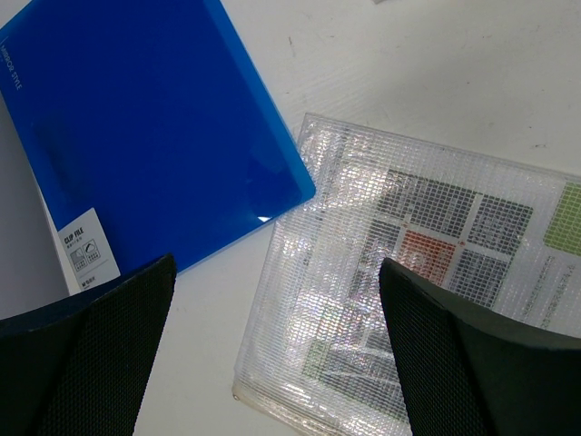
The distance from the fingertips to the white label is 10.4 inches.
